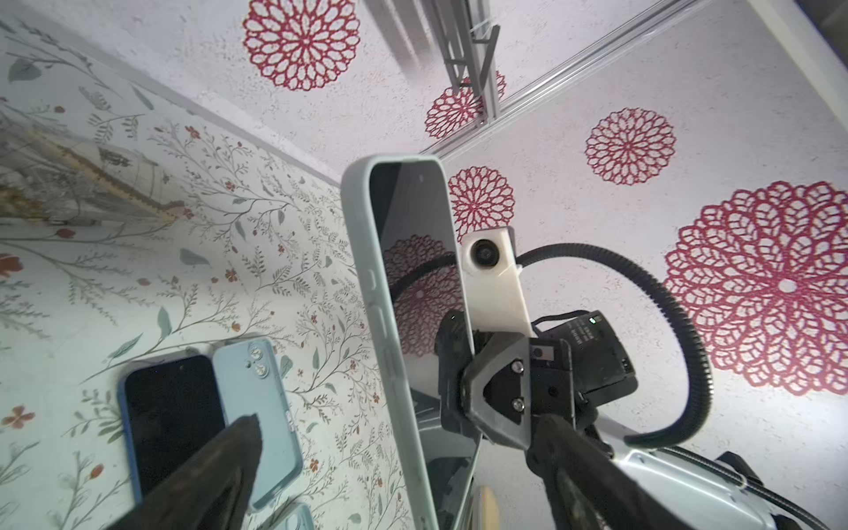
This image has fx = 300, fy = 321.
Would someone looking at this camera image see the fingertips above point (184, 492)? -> Yes
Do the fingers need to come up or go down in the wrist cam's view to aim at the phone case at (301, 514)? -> Down
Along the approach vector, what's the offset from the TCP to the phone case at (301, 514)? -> Around 105 millimetres
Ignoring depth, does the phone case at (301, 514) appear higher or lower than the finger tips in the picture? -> Lower
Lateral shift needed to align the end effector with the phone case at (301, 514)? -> Left 106 millimetres
